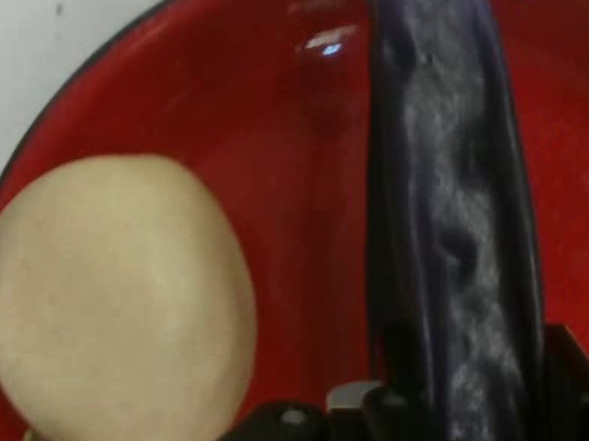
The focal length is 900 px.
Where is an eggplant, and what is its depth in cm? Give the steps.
Position in the image: (454, 296)
Opposite edges: (369, 185), (525, 175)
Span in pixels = √((525 - 369)² + (185 - 175)²) = 156 px
Actual span ≈ 3.1 cm
Depth = focal length · actual span / span in pixels = 900 · 3.1 / 156 = 17.9 cm
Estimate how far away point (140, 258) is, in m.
0.224
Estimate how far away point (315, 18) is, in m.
0.280
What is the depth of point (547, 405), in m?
0.160
